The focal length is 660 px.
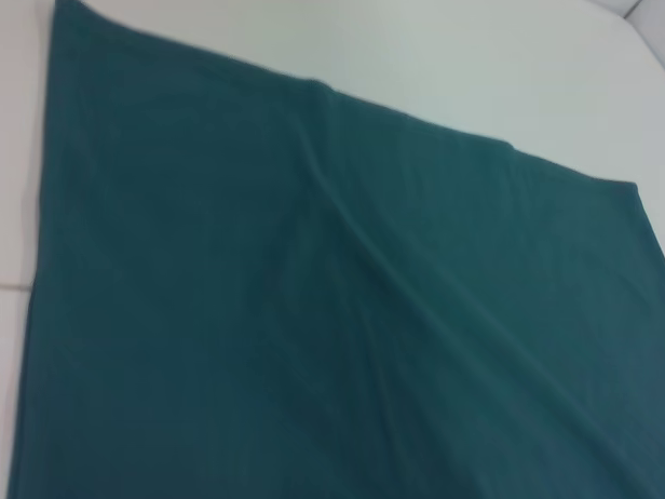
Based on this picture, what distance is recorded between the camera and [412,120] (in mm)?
529

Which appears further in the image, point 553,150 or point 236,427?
point 553,150

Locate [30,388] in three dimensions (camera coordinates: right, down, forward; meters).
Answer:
(-0.122, 0.056, 0.267)

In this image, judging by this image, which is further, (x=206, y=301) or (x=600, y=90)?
(x=600, y=90)

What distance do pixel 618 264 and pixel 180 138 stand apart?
0.36 m

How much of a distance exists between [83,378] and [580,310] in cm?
34.2

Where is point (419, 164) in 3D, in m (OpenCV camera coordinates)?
(0.065, -0.064, 0.495)

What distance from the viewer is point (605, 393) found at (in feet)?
1.42

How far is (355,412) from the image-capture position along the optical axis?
0.34m

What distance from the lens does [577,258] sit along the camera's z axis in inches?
20.52

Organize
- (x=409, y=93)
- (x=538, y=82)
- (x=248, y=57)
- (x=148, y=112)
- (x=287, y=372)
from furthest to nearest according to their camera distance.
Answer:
1. (x=538, y=82)
2. (x=409, y=93)
3. (x=248, y=57)
4. (x=148, y=112)
5. (x=287, y=372)

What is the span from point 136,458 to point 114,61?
0.24m

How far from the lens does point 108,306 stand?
0.31 meters

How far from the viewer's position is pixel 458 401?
372 mm

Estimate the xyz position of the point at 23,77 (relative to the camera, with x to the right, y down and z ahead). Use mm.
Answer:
(-171, -95, 366)

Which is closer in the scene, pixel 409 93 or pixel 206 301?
pixel 206 301

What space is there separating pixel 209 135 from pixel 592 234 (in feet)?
1.09

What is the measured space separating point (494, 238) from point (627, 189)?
231 millimetres

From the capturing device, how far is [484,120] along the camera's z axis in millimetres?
590

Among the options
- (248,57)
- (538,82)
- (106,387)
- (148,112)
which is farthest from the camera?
(538,82)

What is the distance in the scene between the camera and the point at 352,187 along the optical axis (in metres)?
0.43

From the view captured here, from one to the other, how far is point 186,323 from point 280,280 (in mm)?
65

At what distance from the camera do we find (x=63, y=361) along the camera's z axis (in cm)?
28.1
